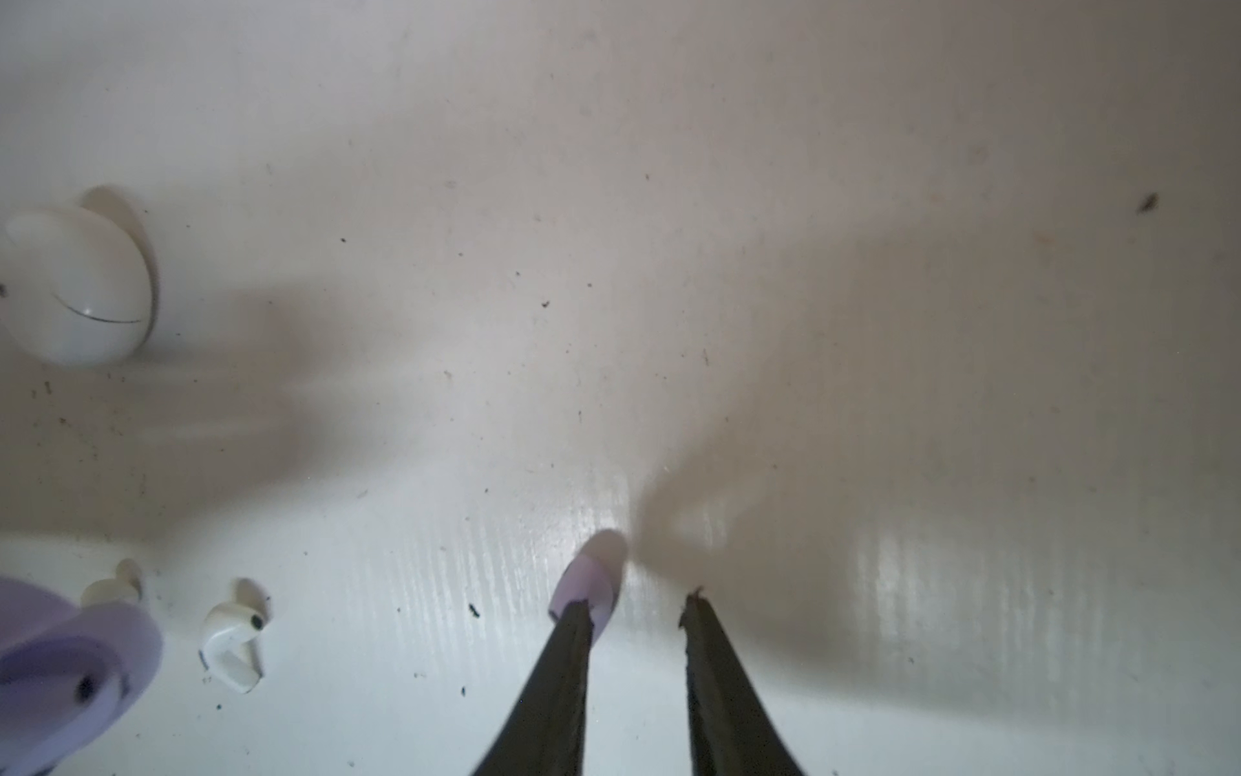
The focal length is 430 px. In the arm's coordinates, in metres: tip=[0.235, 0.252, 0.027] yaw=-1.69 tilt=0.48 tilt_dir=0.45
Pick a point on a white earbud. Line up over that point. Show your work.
White earbud: pixel (228, 645)
Going straight down, the gripper lands at: (651, 577)
Offset right in the image ≈ -0.141 m
Offset up in the image ≈ -0.035 m
Image right, in the arm's axes = (cos(yaw), sin(yaw)) = (cos(-1.69), sin(-1.69)) = (-0.119, -0.993)
Image up, in the arm's axes = (-sin(yaw), cos(yaw)) = (0.993, -0.119)
Move = offset right × image right + offset up × image up = -0.141 × (-0.119, -0.993) + (-0.035) × (0.993, -0.119) = (-0.018, 0.144) m
New position = tip + move = (0.235, 0.252) + (-0.018, 0.144) = (0.217, 0.396) m
Length of the move = √((-0.018)² + 0.144²) = 0.145 m
Lined up already (within 0.02 m)? 0.145 ≥ 0.02, so no
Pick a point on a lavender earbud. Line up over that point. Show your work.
Lavender earbud: pixel (590, 571)
Going straight down, the gripper lands at: (651, 577)
Offset right in the image ≈ -0.016 m
Offset up in the image ≈ 0.000 m
Image right, in the arm's axes = (cos(yaw), sin(yaw)) = (cos(-1.69), sin(-1.69)) = (-0.119, -0.993)
Image up, in the arm's axes = (-sin(yaw), cos(yaw)) = (0.993, -0.119)
Move = offset right × image right + offset up × image up = -0.016 × (-0.119, -0.993) + 0.000 × (0.993, -0.119) = (0.002, 0.016) m
New position = tip + move = (0.235, 0.252) + (0.002, 0.016) = (0.237, 0.268) m
Length of the move = √(0.002² + 0.016²) = 0.016 m
Lined up already (within 0.02 m)? 0.016 < 0.02, so yes
